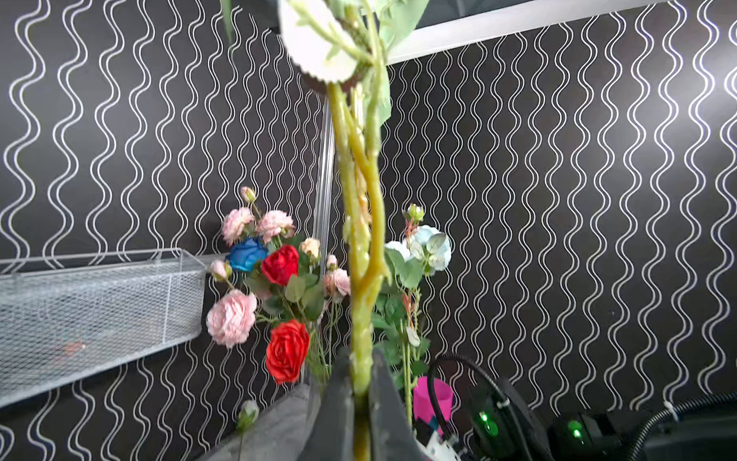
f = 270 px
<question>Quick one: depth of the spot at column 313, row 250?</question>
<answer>about 63.7 centimeters</answer>
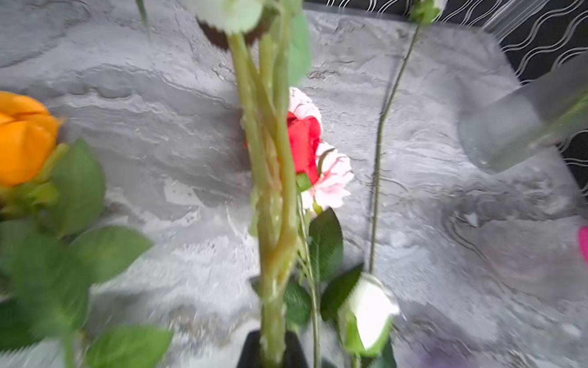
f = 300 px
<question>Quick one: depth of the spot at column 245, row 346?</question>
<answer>about 8.8 centimeters</answer>
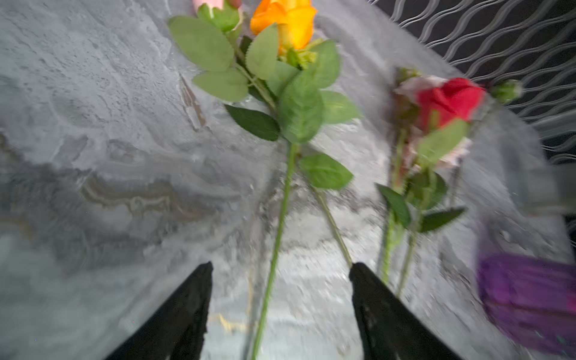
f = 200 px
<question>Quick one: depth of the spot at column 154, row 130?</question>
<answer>about 15.7 centimeters</answer>
